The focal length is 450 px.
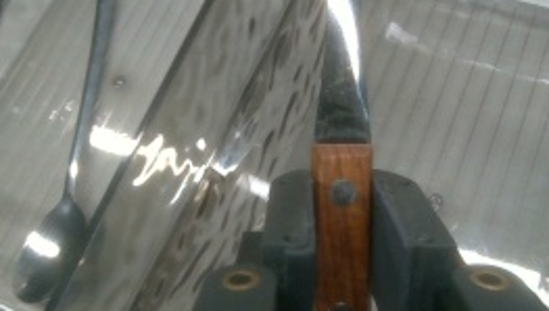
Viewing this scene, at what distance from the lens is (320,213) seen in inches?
3.39

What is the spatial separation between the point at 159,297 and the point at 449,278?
10.3cm

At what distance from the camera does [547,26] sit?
0.768ft

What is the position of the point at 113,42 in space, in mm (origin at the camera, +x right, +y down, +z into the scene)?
(-94, -66, 276)

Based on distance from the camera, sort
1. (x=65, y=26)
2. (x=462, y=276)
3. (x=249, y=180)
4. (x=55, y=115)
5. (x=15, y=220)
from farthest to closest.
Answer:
(x=65, y=26), (x=55, y=115), (x=15, y=220), (x=249, y=180), (x=462, y=276)

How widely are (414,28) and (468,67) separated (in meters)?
0.037

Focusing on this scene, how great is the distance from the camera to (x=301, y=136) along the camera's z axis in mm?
227

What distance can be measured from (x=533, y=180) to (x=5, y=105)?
287 millimetres

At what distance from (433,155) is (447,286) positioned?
0.158 metres

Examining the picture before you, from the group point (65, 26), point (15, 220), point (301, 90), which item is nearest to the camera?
point (301, 90)

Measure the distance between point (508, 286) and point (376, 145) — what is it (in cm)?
16.2

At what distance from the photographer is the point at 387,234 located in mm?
79

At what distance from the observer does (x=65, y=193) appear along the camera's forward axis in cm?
24.1

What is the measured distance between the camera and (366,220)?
86 mm

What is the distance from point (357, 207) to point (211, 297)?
1.35 inches

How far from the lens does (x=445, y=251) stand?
2.70 inches

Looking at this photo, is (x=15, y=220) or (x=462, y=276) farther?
(x=15, y=220)

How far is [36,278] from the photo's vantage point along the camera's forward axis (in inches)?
8.42

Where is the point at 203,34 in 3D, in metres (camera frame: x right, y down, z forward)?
(-0.027, -0.047, 0.179)

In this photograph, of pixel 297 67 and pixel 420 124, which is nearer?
pixel 297 67

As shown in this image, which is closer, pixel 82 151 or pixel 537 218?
pixel 537 218

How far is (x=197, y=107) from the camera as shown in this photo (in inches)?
7.51

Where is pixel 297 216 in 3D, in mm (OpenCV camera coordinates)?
(4, 11, 80)
